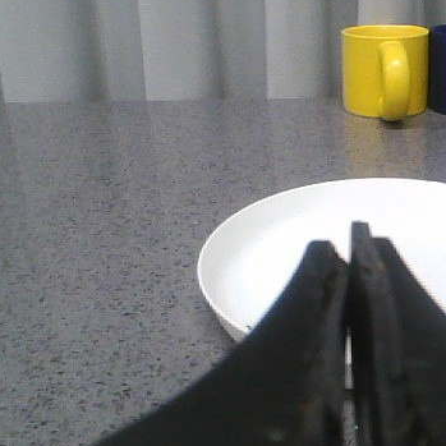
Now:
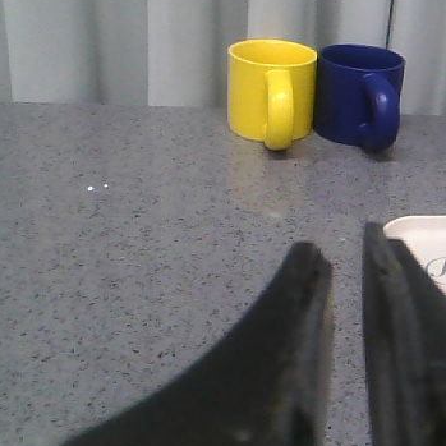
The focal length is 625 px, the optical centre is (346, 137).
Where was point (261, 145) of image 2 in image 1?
[377, 119]
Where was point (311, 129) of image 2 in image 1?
[426, 107]
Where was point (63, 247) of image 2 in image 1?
[196, 189]
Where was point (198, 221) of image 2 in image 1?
[322, 171]
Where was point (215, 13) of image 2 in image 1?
[327, 6]
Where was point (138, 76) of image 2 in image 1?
[257, 73]
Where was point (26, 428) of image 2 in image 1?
[169, 308]
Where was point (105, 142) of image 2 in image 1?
[229, 123]
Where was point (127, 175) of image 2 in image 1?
[251, 143]
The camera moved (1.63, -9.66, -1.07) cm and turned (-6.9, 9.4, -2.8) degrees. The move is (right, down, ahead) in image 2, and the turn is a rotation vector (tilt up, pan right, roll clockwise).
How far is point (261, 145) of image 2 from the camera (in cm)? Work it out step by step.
In image 1: (377, 119)
Lens distortion: small
Without the rotation = (377, 119) rotated by (6.9, -9.4, 2.8) degrees = (277, 42)
Parallax in y = 42 − 145 = -103 px
Pixels from centre = 42 − 137 = -95 px
Depth = (focal length × move down − pixels from centre × move ahead) ÷ parallax = (625 × (-9.66) − (-95) × (-1.07)) ÷ (-103) = (-6037.5 − 101.65) ÷ (-103) = -6139.15 ÷ (-103) = 59.6 cm
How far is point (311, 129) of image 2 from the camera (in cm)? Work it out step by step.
In image 1: (426, 107)
Lens distortion: small
Without the rotation = (426, 107) rotated by (6.9, -9.4, 2.8) degrees = (327, 33)
Parallax in y = 33 − 129 = -96 px
Pixels from centre = 33 − 137 = -104 px
Depth = (focal length × move down − pixels from centre × move ahead) ÷ parallax = (625 × (-9.66) − (-104) × (-1.07)) ÷ (-96) = (-6037.5 − 111.28) ÷ (-96) = -6148.78 ÷ (-96) = 64.0 cm
